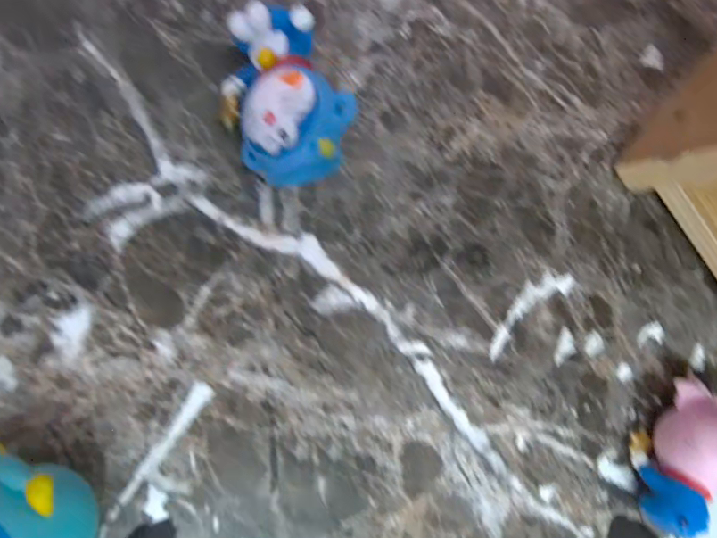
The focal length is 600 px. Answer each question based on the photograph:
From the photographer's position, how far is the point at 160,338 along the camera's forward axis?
0.18 m

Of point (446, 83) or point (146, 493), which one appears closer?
point (146, 493)

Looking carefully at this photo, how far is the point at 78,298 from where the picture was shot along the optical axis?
0.17m

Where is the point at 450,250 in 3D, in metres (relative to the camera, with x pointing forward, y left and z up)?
(0.206, -0.032, 0.007)

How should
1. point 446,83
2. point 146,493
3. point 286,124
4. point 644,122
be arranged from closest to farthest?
point 286,124 → point 146,493 → point 446,83 → point 644,122

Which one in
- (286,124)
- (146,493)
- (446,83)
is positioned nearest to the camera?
(286,124)

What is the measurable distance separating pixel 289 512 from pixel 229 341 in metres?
0.05

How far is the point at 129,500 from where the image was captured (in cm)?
18.1

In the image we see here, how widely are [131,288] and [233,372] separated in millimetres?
38

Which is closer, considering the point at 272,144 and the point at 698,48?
the point at 272,144

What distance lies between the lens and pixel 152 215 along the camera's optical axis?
17.9 centimetres

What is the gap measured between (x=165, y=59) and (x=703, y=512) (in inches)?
9.03

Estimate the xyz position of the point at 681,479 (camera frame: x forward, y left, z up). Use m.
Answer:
(0.215, -0.116, -0.070)

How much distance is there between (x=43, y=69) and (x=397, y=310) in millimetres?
124

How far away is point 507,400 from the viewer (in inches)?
8.40

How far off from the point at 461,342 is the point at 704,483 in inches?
3.89

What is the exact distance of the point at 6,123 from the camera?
6.60 inches

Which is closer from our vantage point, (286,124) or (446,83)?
(286,124)

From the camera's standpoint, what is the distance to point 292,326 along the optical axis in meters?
0.19

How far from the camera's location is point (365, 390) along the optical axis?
0.20 metres

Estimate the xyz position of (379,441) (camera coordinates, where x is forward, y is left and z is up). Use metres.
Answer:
(0.201, -0.007, -0.052)

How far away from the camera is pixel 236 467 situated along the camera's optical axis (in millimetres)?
188

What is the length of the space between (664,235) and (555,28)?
88 mm
